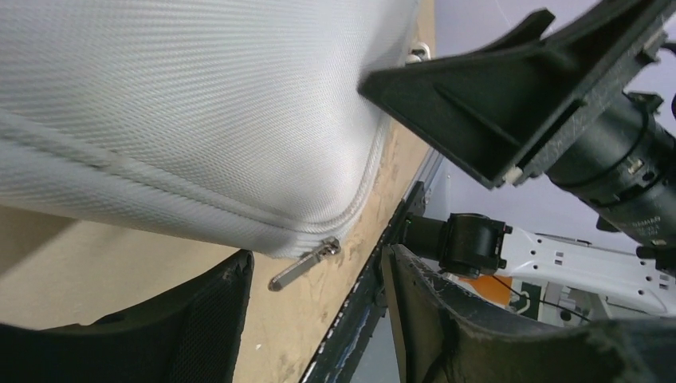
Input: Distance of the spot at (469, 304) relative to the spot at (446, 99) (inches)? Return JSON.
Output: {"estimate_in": 4}
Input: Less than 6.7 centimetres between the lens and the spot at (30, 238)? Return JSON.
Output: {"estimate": false}
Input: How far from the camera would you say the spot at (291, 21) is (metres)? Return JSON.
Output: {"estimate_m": 0.12}
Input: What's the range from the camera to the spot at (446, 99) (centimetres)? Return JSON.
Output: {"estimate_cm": 16}
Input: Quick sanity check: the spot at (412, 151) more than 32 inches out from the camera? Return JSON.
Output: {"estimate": false}
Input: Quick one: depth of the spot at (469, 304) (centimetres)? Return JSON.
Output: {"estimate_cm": 9}
